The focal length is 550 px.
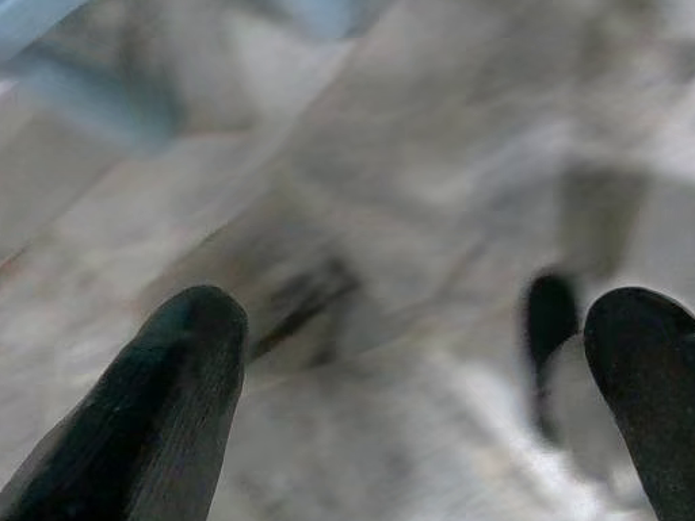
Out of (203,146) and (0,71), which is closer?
(0,71)

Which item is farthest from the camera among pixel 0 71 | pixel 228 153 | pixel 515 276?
pixel 228 153

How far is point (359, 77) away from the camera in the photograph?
70.0 cm

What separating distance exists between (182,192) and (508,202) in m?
0.46

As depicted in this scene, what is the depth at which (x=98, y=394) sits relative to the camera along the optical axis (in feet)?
0.22

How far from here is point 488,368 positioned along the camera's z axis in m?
0.61

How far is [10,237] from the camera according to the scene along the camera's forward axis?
34.46 inches

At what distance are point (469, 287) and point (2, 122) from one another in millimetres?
755

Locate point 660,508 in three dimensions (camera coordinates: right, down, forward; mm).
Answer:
(46, 36, 77)

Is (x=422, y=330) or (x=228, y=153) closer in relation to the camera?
(x=422, y=330)

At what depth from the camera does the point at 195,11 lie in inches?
32.70

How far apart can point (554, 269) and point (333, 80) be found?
0.37 meters

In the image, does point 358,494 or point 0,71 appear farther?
point 358,494

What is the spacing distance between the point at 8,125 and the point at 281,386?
0.59m

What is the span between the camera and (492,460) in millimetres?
608

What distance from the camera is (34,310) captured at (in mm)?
855

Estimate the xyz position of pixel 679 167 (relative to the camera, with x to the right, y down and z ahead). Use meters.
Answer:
(0.350, -0.099, 0.559)

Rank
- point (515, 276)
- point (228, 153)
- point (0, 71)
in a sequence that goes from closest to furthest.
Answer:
point (0, 71) < point (515, 276) < point (228, 153)

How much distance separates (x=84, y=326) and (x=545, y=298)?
646 millimetres

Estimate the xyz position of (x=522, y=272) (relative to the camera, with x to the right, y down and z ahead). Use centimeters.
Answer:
(19.5, 1.4, 60.1)

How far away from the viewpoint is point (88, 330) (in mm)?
823

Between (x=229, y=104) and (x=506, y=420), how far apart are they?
56.6 cm

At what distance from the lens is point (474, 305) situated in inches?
24.21
